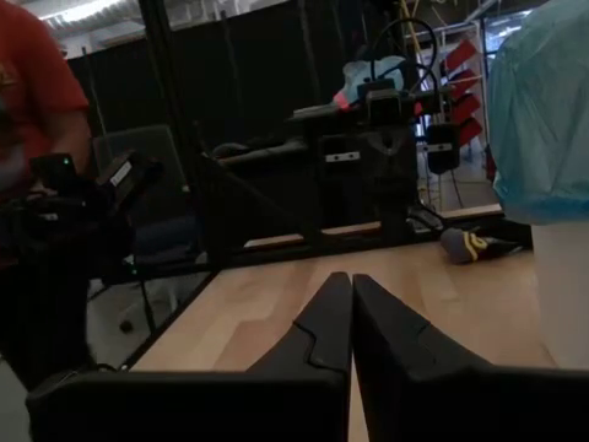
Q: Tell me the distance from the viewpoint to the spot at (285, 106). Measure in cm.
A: Around 267.7 cm.
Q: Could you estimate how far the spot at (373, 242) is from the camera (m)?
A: 0.761 m.
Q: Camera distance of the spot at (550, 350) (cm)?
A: Somewhere near 37.5 cm.
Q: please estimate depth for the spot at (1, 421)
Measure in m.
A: Maybe 1.751 m.
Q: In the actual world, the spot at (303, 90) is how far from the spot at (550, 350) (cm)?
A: approx 248.1 cm
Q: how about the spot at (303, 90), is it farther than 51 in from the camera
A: yep
